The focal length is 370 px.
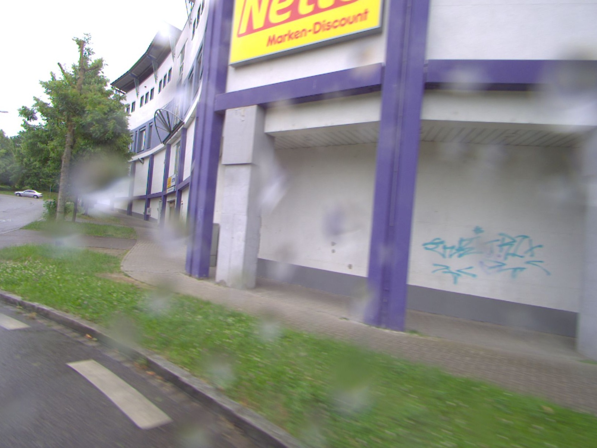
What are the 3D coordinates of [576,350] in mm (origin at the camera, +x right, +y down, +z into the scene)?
(5002, 2189, 6704)

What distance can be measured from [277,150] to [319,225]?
256 cm

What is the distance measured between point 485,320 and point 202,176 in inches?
289

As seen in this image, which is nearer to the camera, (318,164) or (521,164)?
(521,164)

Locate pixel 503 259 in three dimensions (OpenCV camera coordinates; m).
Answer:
(4.53, 0.77, 8.27)

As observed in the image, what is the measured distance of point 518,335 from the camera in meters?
7.31

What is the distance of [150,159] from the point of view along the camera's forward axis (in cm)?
4119

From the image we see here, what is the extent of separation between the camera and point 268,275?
10514 mm

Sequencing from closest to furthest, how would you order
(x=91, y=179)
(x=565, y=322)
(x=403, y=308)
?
(x=403, y=308) < (x=565, y=322) < (x=91, y=179)

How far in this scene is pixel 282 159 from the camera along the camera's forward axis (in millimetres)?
10574

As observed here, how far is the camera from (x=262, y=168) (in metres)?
8.71

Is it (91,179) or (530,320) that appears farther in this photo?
(91,179)

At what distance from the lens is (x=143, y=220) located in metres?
42.3

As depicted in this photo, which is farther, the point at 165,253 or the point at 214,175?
the point at 165,253

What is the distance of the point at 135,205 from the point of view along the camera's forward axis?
4572 cm

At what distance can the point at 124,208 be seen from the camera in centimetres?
4877

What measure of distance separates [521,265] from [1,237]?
60.7 feet

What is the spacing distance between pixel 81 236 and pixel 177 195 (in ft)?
35.6

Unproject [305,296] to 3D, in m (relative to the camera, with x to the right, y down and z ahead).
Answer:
(0.16, 1.62, 8.52)

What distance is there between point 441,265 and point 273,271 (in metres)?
4.47

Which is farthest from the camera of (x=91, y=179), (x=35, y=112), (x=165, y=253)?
(x=91, y=179)

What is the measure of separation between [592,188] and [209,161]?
309 inches

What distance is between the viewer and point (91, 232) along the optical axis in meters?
21.4
